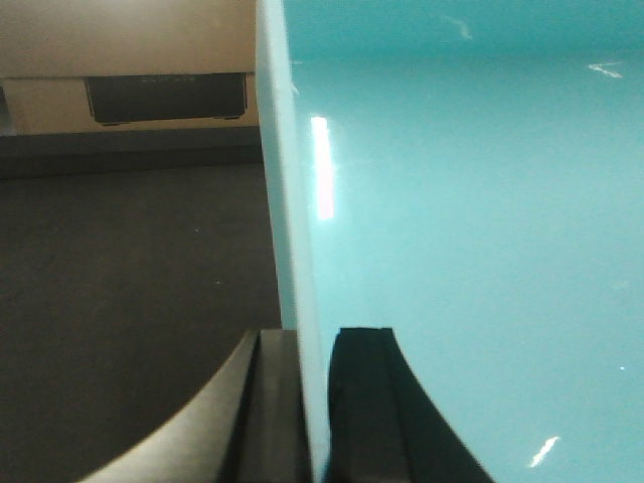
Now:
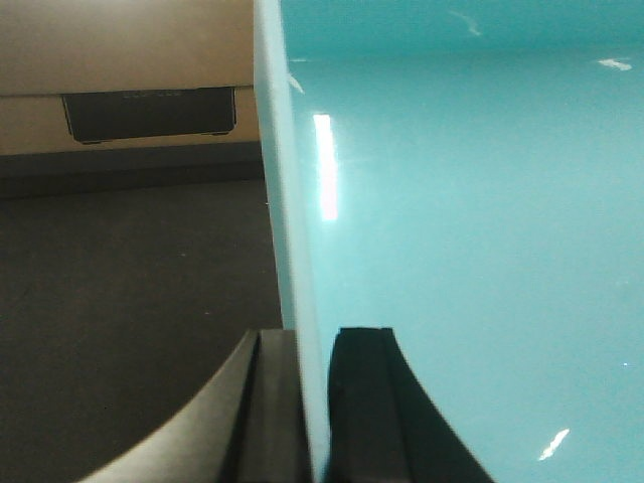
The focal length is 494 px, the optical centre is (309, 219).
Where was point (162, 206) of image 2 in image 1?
[176, 188]
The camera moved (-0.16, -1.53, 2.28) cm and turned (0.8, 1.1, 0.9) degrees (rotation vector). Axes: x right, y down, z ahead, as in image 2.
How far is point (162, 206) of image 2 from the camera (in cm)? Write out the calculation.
Same point in image 1: (176, 188)
Lens distortion: small
Corrected for the turn = (176, 188) rotated by (-0.8, -1.1, -0.9) degrees = (165, 197)
Parallax in y = 197 − 206 = -9 px, too small to triangulate
Depth ≈ 81.9 cm
